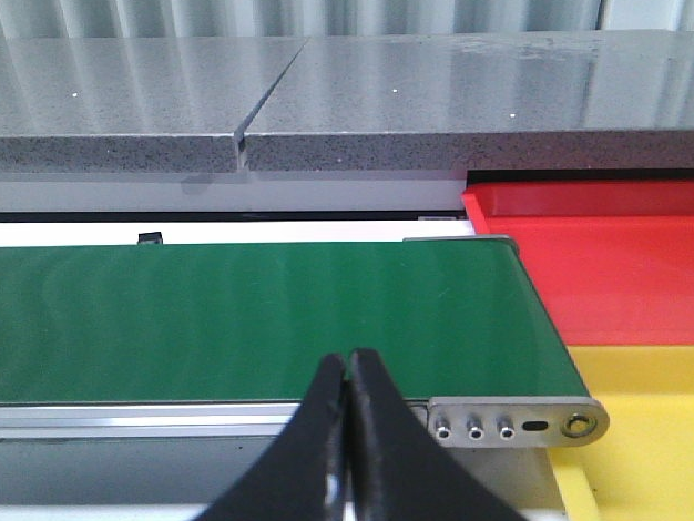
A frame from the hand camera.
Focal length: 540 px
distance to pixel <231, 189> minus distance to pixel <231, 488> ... 0.496 m
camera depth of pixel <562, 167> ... 0.519 m
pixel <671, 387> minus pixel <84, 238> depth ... -0.204 m
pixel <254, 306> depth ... 0.320 m
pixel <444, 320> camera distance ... 0.305 m
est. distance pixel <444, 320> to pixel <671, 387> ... 0.156 m
